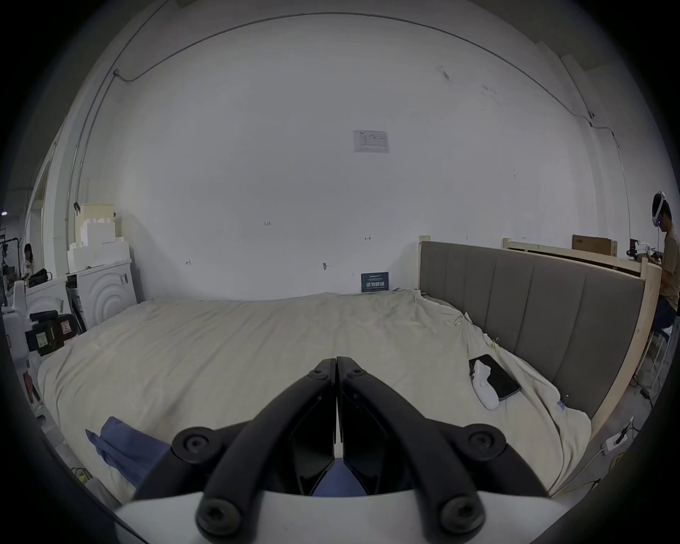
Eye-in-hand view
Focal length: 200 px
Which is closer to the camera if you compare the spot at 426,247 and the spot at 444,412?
Between the spot at 426,247 and the spot at 444,412, the one that comes first in depth is the spot at 444,412.
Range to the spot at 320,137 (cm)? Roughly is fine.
The camera's distance to the spot at 320,137 comes out to 108 centimeters.
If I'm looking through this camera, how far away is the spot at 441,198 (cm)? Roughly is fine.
The camera is separated from the spot at 441,198 by 118 centimeters.
